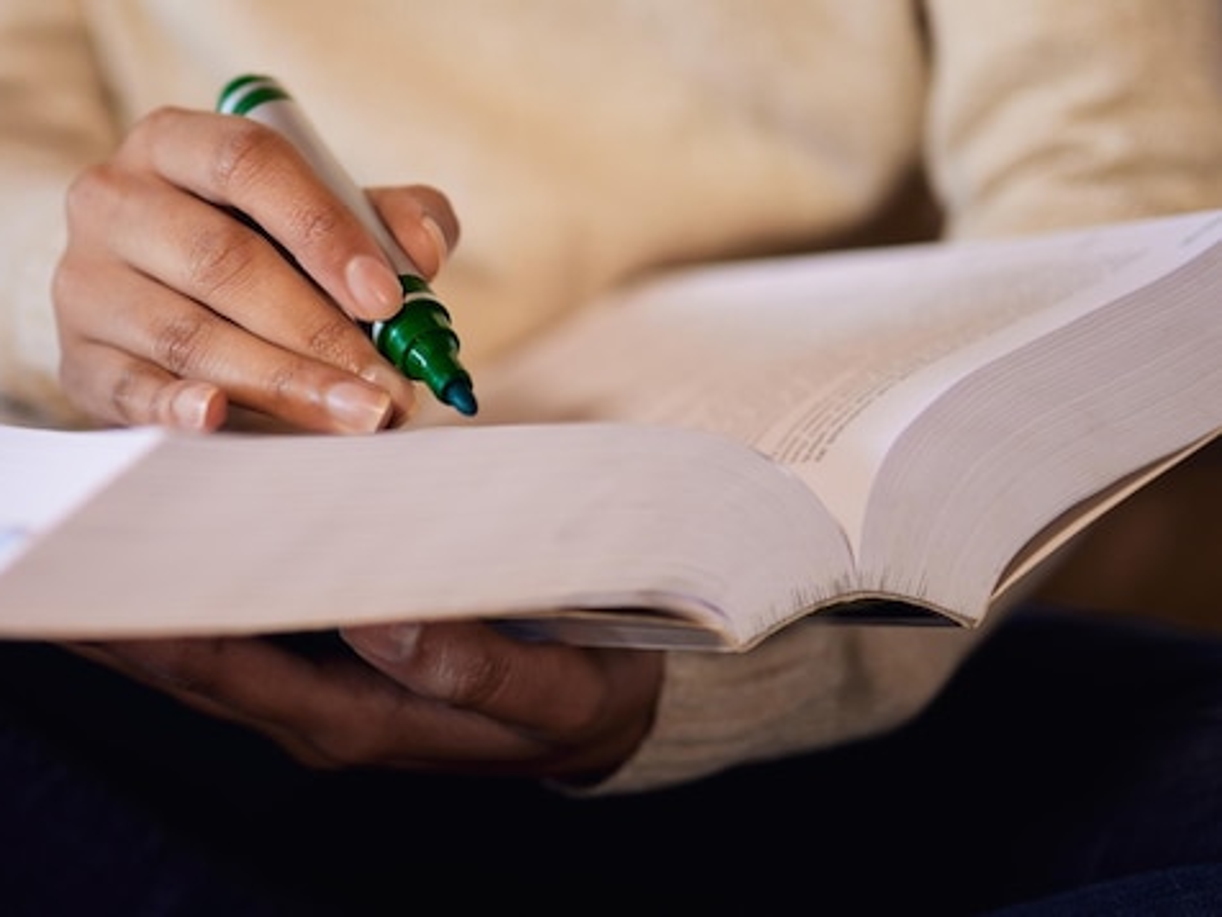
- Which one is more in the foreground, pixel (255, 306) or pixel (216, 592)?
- pixel (216, 592)
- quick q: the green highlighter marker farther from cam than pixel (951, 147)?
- no
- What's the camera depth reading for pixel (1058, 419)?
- roughly 25.7 in
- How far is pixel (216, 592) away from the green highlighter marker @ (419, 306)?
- roughly 5.8 in
